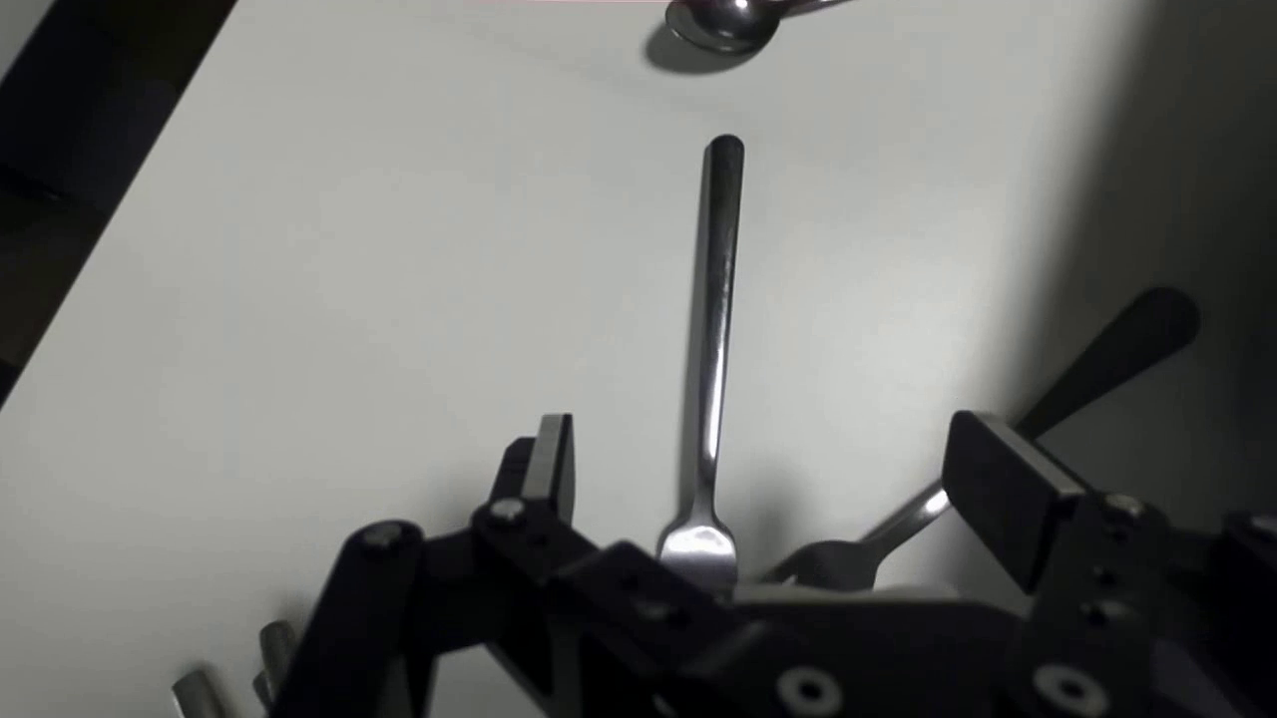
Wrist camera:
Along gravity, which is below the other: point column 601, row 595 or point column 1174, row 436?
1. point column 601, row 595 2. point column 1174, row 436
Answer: 2
